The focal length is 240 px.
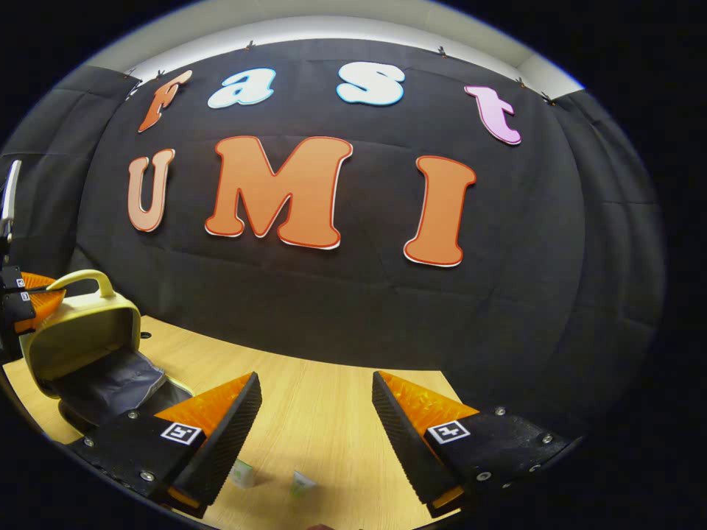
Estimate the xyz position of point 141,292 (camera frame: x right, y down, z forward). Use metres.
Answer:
(-0.737, 0.107, 0.578)

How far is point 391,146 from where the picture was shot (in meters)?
0.502

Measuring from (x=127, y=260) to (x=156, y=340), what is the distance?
35.6 centimetres

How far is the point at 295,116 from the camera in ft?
1.616

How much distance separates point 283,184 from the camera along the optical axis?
0.511m

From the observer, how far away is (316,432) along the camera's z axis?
0.349m

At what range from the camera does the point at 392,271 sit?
0.553 m

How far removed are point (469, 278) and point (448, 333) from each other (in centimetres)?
17.6

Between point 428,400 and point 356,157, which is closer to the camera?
point 428,400

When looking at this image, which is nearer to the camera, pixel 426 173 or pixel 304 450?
pixel 304 450

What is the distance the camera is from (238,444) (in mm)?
74

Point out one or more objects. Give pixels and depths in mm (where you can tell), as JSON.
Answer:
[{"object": "wooden table", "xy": [319, 412], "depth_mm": 413}, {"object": "pale yellow suitcase", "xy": [83, 346]}]

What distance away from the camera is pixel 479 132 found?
486 mm

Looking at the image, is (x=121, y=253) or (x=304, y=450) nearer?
(x=304, y=450)

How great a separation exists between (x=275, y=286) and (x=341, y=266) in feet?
0.582

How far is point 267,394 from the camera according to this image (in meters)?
0.440

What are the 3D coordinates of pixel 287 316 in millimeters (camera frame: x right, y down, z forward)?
(-169, 154, 587)

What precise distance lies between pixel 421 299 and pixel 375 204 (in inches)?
11.09
